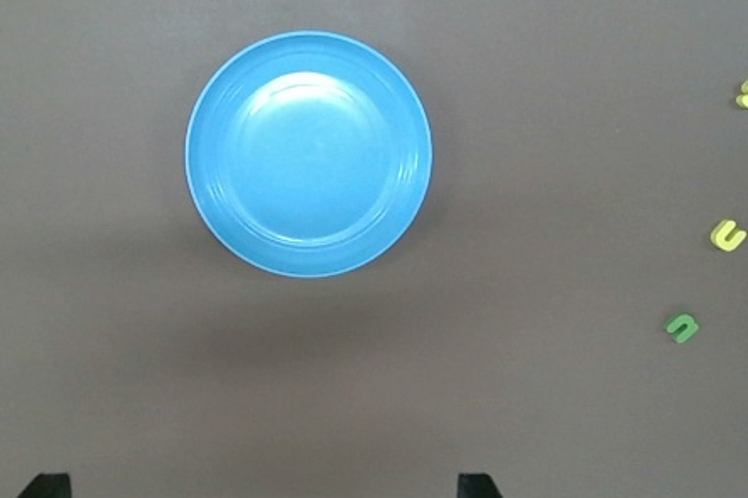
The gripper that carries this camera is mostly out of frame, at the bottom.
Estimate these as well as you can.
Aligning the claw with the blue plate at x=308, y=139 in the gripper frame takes 1.0 centimetres right and 11.2 centimetres up.
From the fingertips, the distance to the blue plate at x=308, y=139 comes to 40.2 centimetres.
